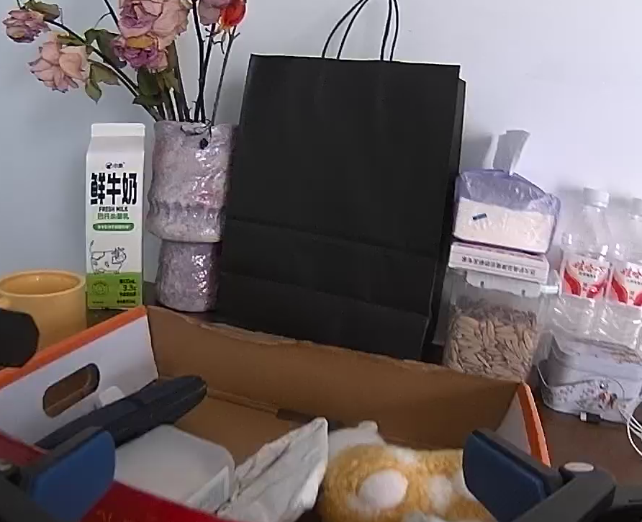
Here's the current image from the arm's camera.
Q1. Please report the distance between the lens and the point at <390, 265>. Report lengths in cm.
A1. About 56.8 cm from the camera.

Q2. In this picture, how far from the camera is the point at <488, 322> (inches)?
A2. Depth: 21.1 in.

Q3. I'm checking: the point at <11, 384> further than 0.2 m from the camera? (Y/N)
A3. Y

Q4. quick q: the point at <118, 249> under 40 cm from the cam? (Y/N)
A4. N

